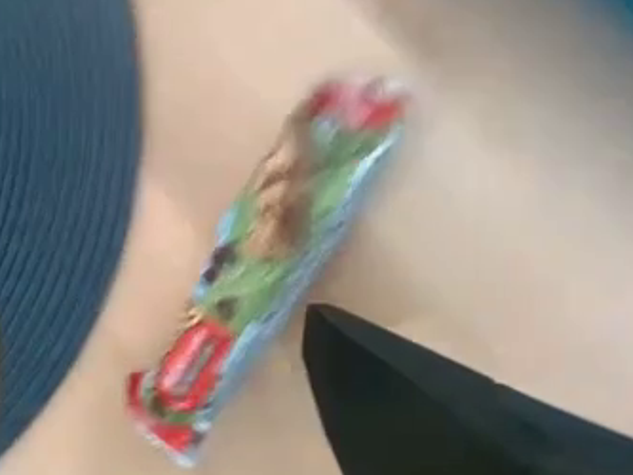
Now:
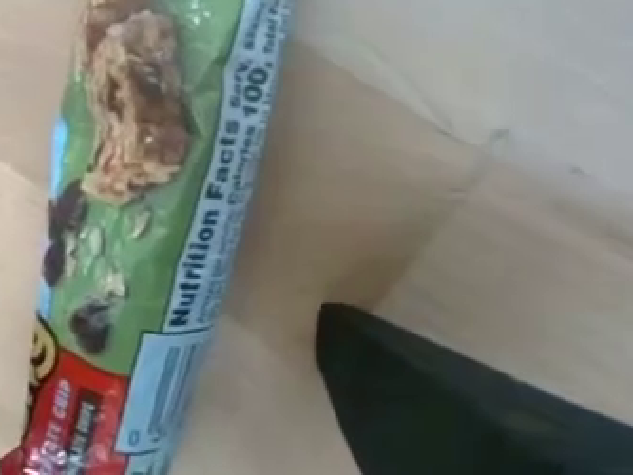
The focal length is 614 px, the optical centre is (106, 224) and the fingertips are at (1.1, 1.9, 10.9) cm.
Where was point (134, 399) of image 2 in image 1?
[235, 348]
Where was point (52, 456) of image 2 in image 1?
[179, 366]
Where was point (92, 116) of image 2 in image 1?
[255, 216]
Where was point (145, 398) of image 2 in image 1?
[240, 350]
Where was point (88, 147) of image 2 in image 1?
[248, 228]
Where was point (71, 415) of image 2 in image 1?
[199, 348]
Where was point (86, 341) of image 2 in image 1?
[222, 314]
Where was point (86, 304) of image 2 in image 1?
[226, 297]
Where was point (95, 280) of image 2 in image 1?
[235, 288]
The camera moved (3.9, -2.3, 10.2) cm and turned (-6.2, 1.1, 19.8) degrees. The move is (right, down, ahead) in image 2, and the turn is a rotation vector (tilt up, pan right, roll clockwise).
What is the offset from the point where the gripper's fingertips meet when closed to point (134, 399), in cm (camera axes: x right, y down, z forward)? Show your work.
Same point in image 1: (235, 348)
Lens distortion: small
With the camera's turn undone = (235, 348) rotated by (6.2, -1.1, -19.8) degrees = (244, 233)
Shift in y = 233 - 399 = -166 px
Pixels from centre = 233 - 224 = 9 px
Depth = (focal length * move down - pixels from centre * move ahead) / shift = (614 * (-2.3) - 9 * 10.2) / (-166) = (-1412.2 - 91.8) / (-166) = -1504 / (-166) = 9.1 cm
Right of the camera = (x - centre x) * depth / focal length = (134 - 106) * 9.1 / 614 = 0.4 cm
Down from the camera = (y - centre y) * depth / focal length = (399 - 224) * 9.1 / 614 = 2.6 cm
From the fingertips = (right, down, depth) - fingertips = (0.4, 2.6, 9.1) - (1.1, 1.9, 10.9) = (-0.7, 0.7, -1.8) cm
If I closed now, would that point be between the fingertips? yes
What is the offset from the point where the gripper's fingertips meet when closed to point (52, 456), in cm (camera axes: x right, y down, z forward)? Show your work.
Same point in image 1: (179, 366)
Lens distortion: small
With the camera's turn undone = (179, 366) rotated by (6.2, -1.1, -19.8) degrees = (198, 268)
Shift in y = 268 - 456 = -188 px
Pixels from centre = 268 - 224 = 44 px
Depth = (focal length * move down - pixels from centre * move ahead) / shift = (614 * (-2.3) - 44 * 10.2) / (-188) = (-1412.2 - 448.8) / (-188) = -1861 / (-188) = 9.9 cm
Right of the camera = (x - centre x) * depth / focal length = (52 - 106) * 9.9 / 614 = -0.9 cm
Down from the camera = (y - centre y) * depth / focal length = (456 - 224) * 9.9 / 614 = 3.7 cm
From the fingertips = (right, down, depth) - fingertips = (-0.9, 3.7, 9.9) - (1.1, 1.9, 10.9) = (-2.0, 1.8, -1.0) cm
If I closed now, would that point be between the fingertips? maybe
